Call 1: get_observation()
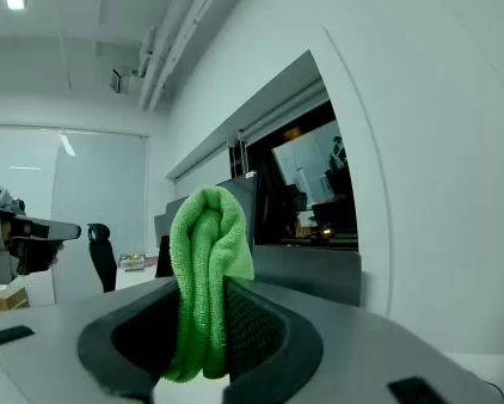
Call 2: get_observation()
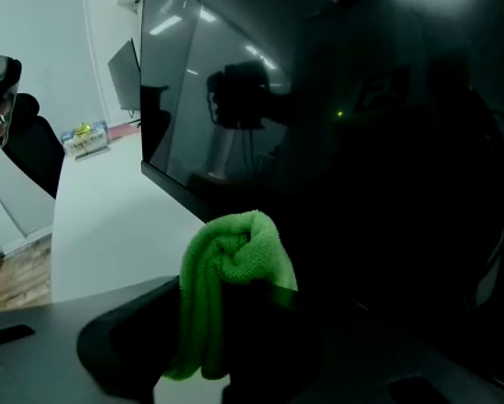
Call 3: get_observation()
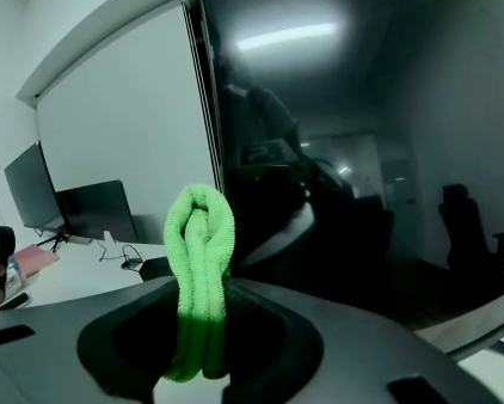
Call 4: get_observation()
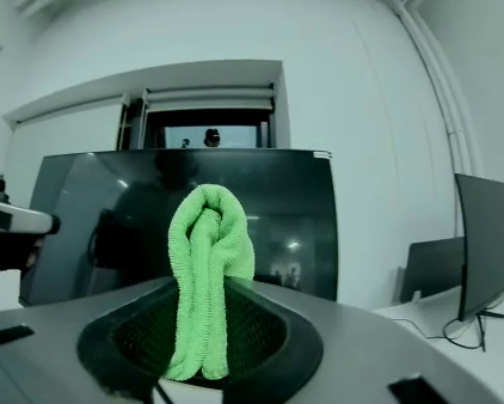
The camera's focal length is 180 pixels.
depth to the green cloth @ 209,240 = 0.3 ft.
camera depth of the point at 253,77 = 2.7 ft.
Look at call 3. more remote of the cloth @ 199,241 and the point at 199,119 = The point at 199,119.
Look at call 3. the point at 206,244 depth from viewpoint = 0.3 ft.
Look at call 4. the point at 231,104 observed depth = 2.9 ft.
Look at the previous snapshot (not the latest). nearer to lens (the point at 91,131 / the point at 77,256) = The point at 77,256.
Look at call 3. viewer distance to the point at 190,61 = 1.8 ft.
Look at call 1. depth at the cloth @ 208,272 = 0.3 ft.
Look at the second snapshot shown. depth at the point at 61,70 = 2.1 ft.
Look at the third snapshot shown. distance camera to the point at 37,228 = 1.6 ft.
